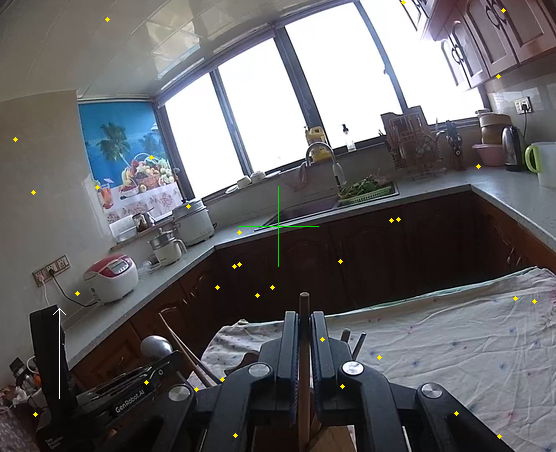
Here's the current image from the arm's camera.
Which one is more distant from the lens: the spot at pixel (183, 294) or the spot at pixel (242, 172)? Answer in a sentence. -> The spot at pixel (242, 172) is more distant.
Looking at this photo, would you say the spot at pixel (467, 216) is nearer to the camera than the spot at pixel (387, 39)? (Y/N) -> Y
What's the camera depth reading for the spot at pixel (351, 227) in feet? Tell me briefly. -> Around 3.9 feet.
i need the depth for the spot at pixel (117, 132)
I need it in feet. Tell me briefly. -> About 5.8 feet.
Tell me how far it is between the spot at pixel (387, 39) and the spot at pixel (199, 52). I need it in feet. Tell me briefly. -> approx 4.9 feet
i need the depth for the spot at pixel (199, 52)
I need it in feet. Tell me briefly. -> Depth: 5.9 feet.
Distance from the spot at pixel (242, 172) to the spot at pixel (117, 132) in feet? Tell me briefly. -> ~3.8 feet
